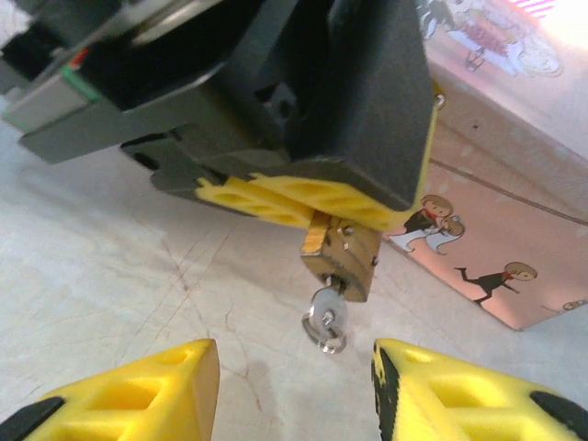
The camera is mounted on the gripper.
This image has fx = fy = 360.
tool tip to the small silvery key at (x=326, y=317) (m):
0.017
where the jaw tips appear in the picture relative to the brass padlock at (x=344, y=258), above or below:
below
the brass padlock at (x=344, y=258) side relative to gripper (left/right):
right
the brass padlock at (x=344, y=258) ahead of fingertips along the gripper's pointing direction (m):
0.018
